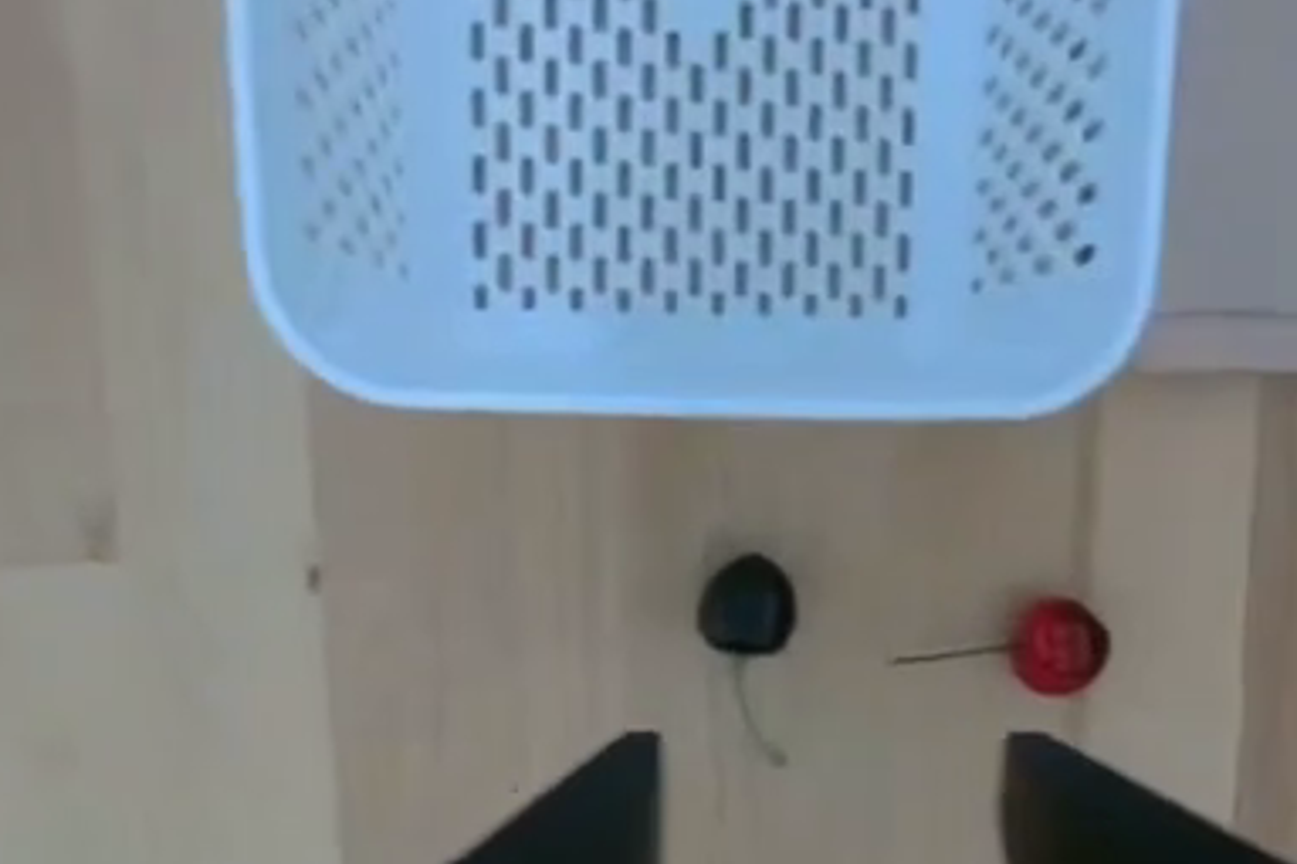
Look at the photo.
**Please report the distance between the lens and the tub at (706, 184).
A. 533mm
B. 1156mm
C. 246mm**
C

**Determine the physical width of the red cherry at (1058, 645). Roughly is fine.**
24mm

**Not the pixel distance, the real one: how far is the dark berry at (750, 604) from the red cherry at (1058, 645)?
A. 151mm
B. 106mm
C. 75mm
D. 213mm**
C

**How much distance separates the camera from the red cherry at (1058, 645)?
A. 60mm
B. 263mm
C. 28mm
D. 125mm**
B

